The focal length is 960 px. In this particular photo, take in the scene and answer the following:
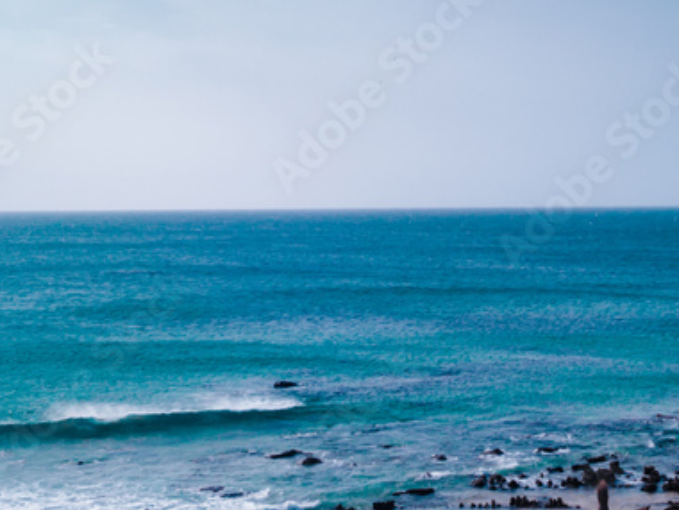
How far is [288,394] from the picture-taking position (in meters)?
43.0

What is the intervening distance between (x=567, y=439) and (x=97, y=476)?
53.4 ft

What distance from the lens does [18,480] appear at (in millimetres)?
31443

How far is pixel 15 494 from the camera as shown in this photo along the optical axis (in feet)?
97.7

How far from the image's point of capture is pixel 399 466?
31.6m

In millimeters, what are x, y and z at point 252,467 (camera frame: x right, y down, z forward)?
(-2833, 7132, 32158)

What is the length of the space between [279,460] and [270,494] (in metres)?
3.83

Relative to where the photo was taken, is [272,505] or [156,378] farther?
[156,378]

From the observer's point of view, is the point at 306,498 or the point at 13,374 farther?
the point at 13,374

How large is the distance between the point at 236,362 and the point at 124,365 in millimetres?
5541

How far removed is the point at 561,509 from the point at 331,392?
18.1 m

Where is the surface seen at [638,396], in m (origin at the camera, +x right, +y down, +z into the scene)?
(13.26, 6.23, 40.79)

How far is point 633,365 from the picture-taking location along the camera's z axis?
4761 cm

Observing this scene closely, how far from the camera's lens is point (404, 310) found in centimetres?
7144

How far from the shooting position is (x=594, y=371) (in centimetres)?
4638

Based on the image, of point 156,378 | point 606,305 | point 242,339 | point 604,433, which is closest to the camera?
point 604,433

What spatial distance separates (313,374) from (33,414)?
13.1 metres

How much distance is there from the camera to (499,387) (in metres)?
43.3

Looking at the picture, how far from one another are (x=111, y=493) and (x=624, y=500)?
15.4m

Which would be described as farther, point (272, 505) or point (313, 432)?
point (313, 432)

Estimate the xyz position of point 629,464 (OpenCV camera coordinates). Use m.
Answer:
(9.69, 6.98, 30.60)

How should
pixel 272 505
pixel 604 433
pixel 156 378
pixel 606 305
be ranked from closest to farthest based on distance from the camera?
pixel 272 505, pixel 604 433, pixel 156 378, pixel 606 305

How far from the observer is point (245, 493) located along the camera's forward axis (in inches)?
1152
